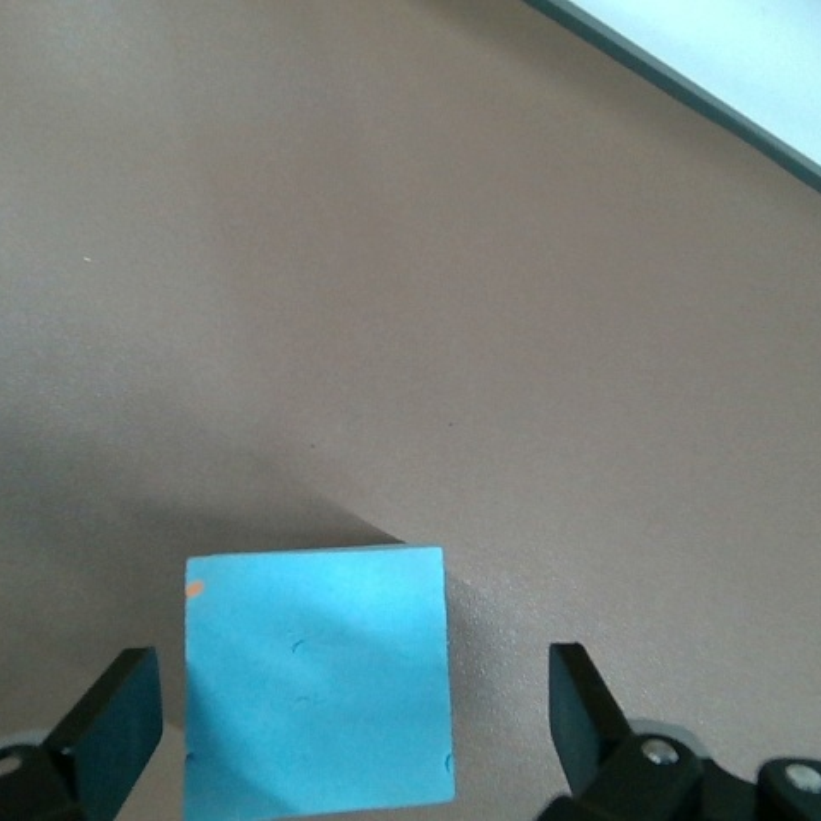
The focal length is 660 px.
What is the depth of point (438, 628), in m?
0.16
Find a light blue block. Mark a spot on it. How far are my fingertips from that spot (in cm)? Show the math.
Where the fingertips would meet: pixel (355, 654), depth ≈ 16.4 cm
Light blue block: pixel (317, 649), depth ≈ 15.6 cm
Ahead = object depth - fingertip depth = 15.6 - 16.4 = -0.8 cm
Right of the fingertips ≈ -0.8 cm
Down from the fingertips ≈ -0.4 cm
Distance = sqrt(ahead^2 + right^2 + down^2) = sqrt((-0.8)^2 + (-0.8)^2 + (-0.4)^2) = 1.2 cm
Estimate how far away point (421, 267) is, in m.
0.24
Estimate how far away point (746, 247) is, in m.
0.26
